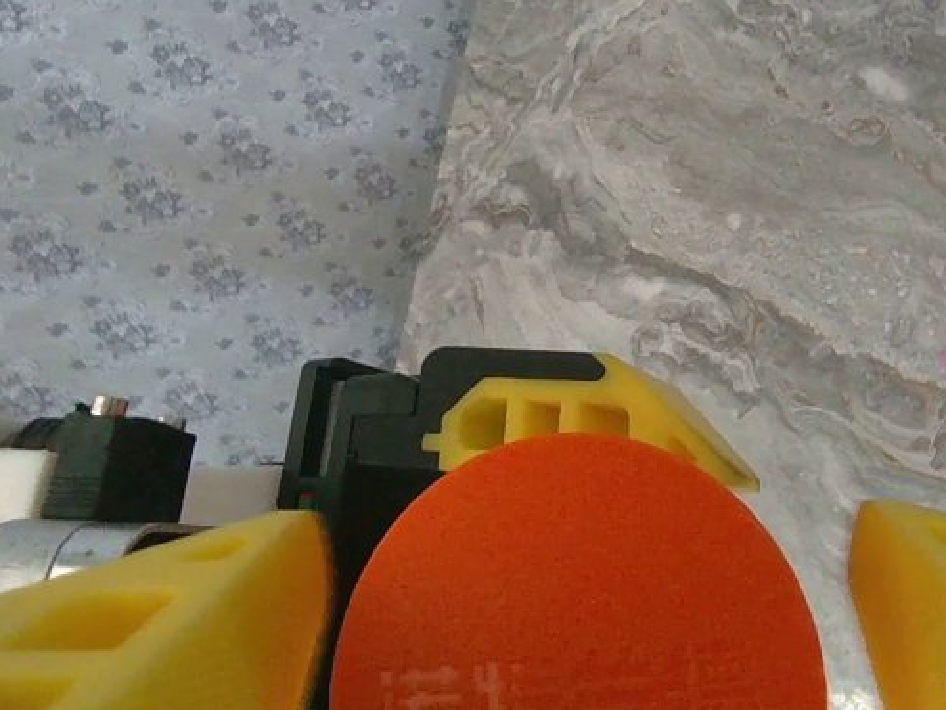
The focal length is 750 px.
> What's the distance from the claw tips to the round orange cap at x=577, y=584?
It measures 1.2cm.
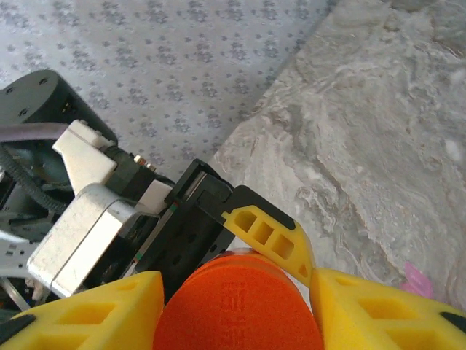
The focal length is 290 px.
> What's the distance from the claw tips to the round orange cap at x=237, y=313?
It measures 1.1cm.
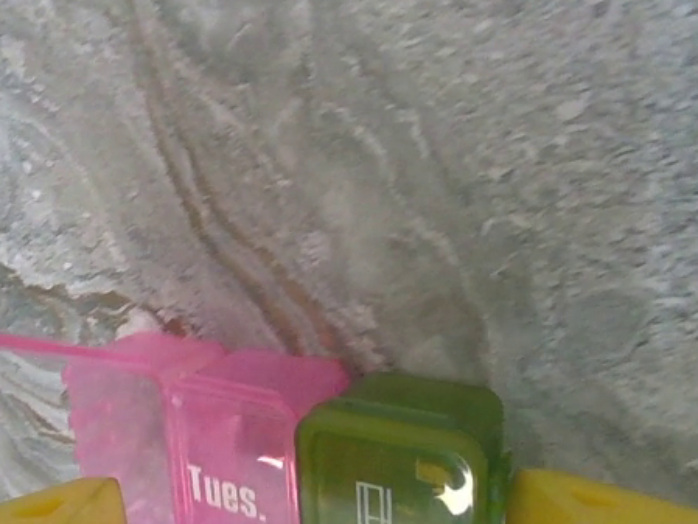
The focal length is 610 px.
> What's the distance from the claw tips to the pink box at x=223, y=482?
It measures 1.9cm.
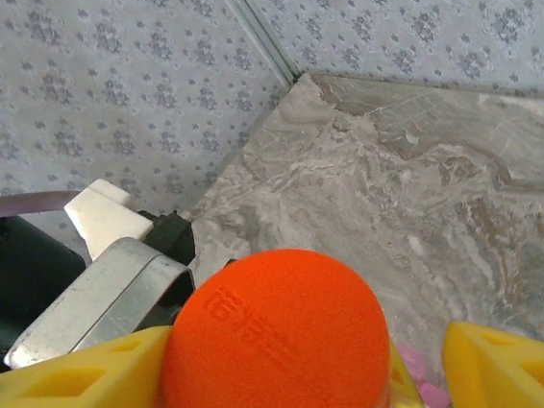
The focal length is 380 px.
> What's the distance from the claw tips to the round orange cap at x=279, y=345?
It measures 1.7cm.
